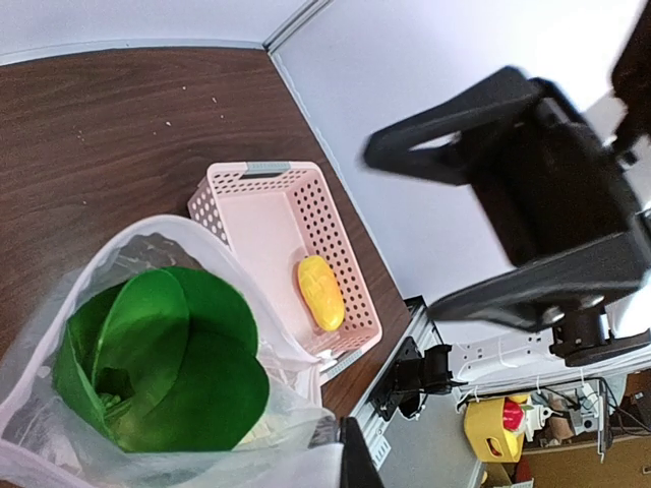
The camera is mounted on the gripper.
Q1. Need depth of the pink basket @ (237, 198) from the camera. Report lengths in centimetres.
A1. Roughly 49.1 centimetres

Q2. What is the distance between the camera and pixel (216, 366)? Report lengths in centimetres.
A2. Roughly 14.0 centimetres

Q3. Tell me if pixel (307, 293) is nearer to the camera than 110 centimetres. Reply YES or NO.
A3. YES

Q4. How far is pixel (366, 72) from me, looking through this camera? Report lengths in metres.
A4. Roughly 0.646 metres

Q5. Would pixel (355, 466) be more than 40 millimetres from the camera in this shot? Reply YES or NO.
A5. YES

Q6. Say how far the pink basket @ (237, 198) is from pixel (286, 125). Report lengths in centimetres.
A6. Roughly 23.4 centimetres

